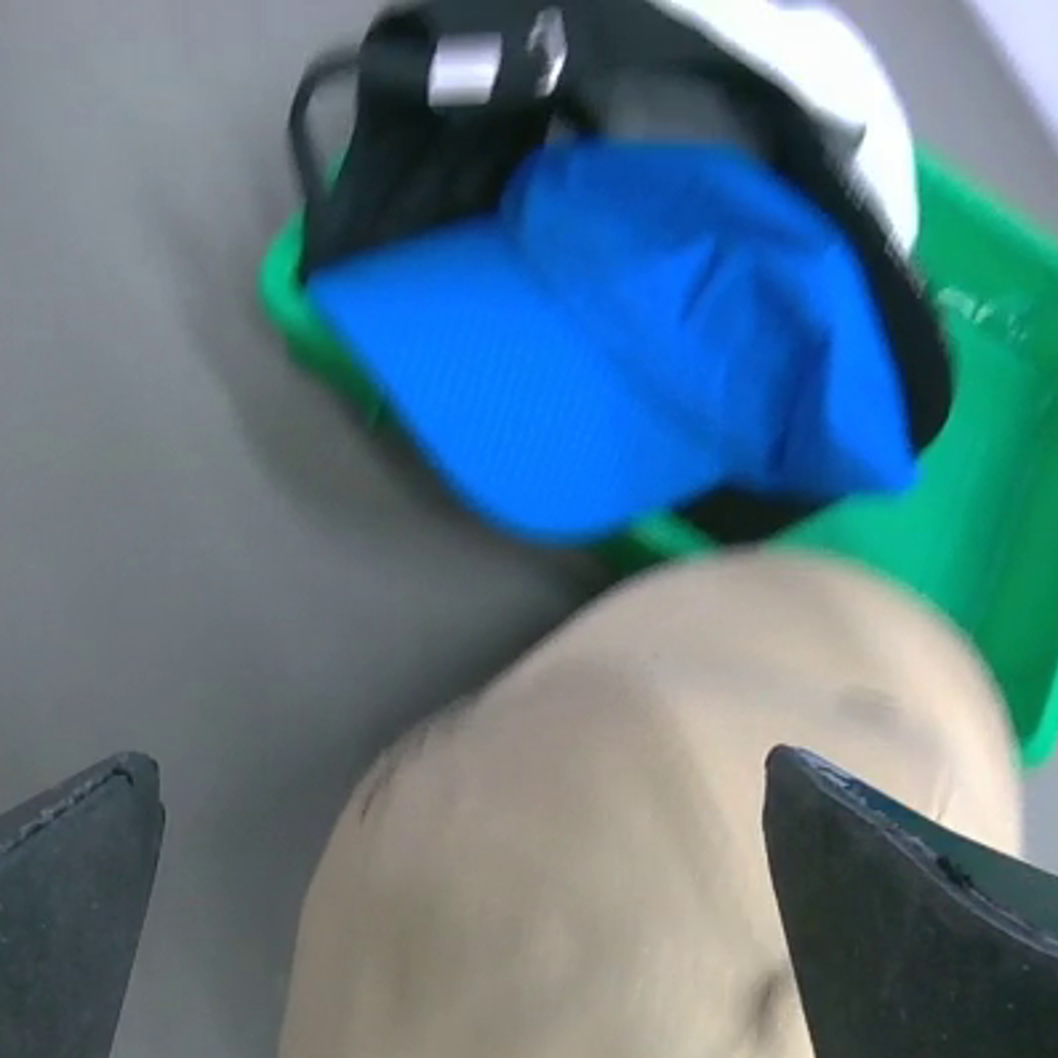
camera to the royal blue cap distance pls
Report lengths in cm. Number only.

38.6

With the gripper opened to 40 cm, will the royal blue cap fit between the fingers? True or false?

True.

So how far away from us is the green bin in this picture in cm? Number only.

51.0

